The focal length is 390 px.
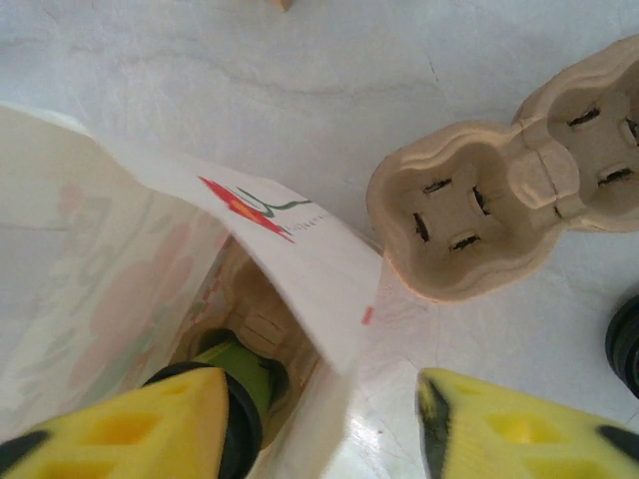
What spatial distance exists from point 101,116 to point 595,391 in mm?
494

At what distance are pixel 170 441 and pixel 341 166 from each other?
294mm

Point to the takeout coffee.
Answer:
[238, 374]

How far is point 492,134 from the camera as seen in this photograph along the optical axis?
24.3 centimetres

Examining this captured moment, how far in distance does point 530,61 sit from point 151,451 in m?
0.365

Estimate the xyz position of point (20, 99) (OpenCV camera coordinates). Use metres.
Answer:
(-0.283, -0.136, 0.373)

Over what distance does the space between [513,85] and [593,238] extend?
13.9 centimetres

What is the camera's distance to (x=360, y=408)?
0.346 metres

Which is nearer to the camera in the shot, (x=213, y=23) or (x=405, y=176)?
(x=405, y=176)

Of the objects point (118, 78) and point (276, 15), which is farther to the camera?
point (118, 78)

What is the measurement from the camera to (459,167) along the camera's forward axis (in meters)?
0.278

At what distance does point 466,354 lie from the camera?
33.1 cm

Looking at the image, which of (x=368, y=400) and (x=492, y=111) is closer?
(x=492, y=111)

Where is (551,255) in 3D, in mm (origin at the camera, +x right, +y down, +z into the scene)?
(193, 12, 317)

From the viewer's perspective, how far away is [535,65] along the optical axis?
0.310 metres

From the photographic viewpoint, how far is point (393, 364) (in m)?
0.340

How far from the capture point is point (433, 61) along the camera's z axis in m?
0.321

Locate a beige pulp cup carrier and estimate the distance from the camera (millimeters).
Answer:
(469, 215), 282 millimeters

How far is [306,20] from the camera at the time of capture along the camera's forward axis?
0.333m
